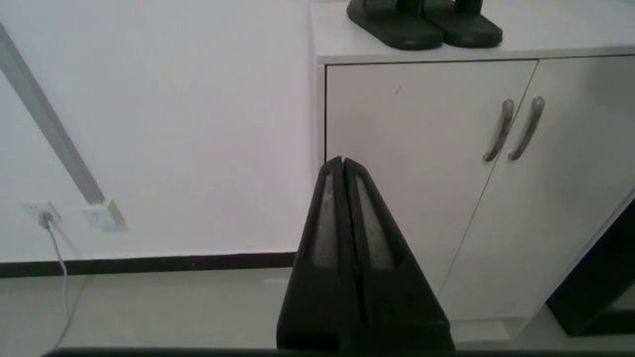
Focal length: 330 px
Query: Camera distance of the spot at pixel [264, 327]?
A) 0.79 m B) 0.38 m
Result: A
Query: Camera distance of the spot at pixel [258, 236]?
A) 0.83 m B) 1.22 m C) 0.57 m D) 1.78 m
Result: A
Query: Camera distance of the spot at pixel [230, 166]?
A) 0.46 m B) 0.69 m C) 0.21 m D) 0.31 m
Result: B
